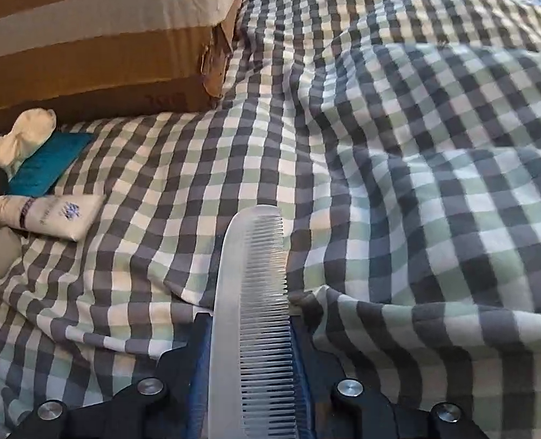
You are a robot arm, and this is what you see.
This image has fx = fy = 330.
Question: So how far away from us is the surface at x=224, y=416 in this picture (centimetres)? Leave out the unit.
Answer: 9.8

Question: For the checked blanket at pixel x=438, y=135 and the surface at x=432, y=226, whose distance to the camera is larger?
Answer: checked blanket at pixel x=438, y=135

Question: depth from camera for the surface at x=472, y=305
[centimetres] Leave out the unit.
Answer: 7.7

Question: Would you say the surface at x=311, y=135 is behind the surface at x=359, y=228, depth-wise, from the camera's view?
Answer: yes

